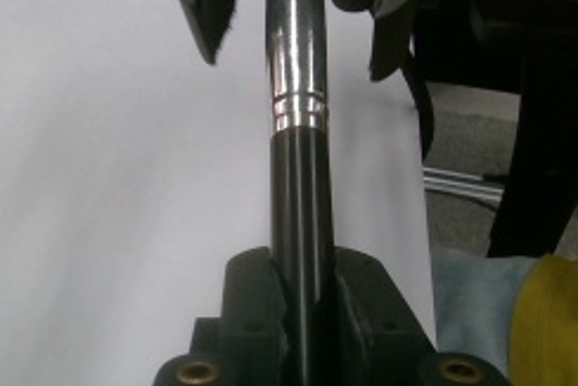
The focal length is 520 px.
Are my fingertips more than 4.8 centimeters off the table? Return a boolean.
True.
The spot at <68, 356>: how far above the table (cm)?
Relative to the table, the height of the spot at <68, 356> is 0.0 centimeters.
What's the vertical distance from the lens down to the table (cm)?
The lens's height over the table is 20.2 centimeters.
